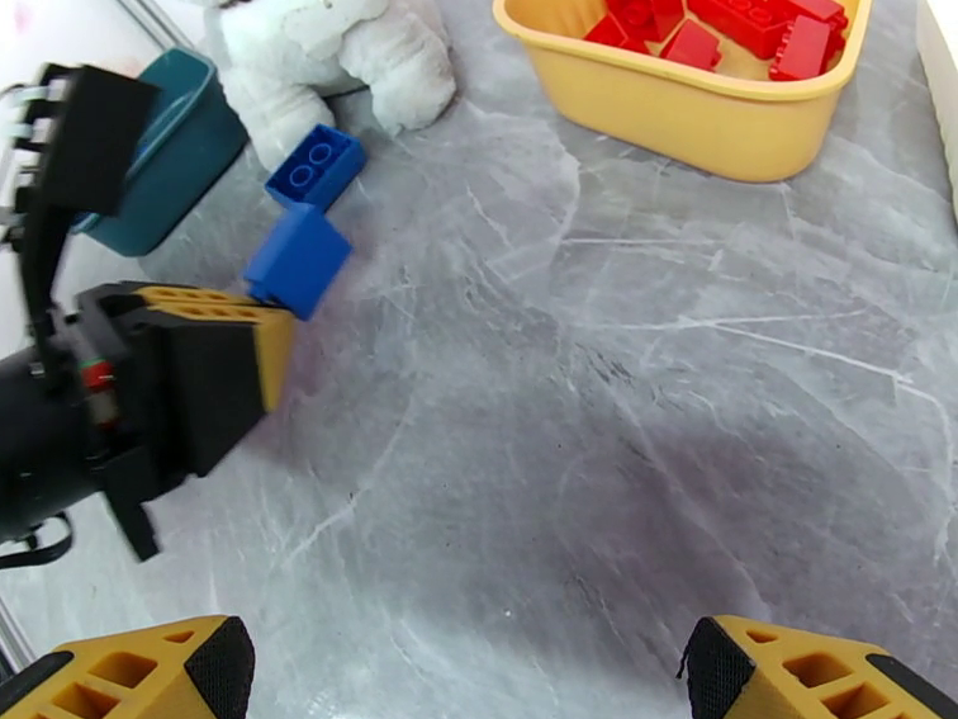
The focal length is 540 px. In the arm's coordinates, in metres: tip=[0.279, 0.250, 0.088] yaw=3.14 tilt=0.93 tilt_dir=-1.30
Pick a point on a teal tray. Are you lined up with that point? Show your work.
Teal tray: pixel (185, 145)
Going straight down, the gripper lands at: (558, 631)
Offset right in the image ~ -0.209 m
Offset up in the image ~ 0.273 m
Image right, in the arm's axes = (cos(yaw), sin(yaw)) = (cos(3.14), sin(3.14)) = (-1.000, 0.002)
Image up, in the arm's axes = (-sin(yaw), cos(yaw)) = (-0.002, -1.000)
Move = offset right * image right + offset up * image up = -0.209 * (-1.000, 0.002) + 0.273 * (-0.002, -1.000) = (0.208, -0.273) m
New position = tip + move = (0.279, 0.250) + (0.208, -0.273) = (0.487, -0.023) m
Length of the move = sqrt(0.208**2 + (-0.273)**2) = 0.343 m
Lined up (within 0.02 m)? 0.343 >= 0.02, so no
